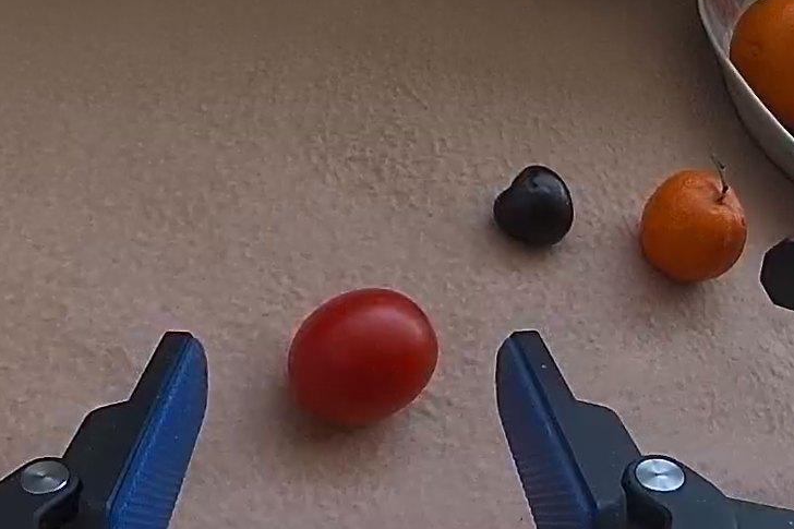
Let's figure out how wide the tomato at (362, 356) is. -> About 3.3 cm
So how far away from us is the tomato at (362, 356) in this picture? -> About 13.5 cm
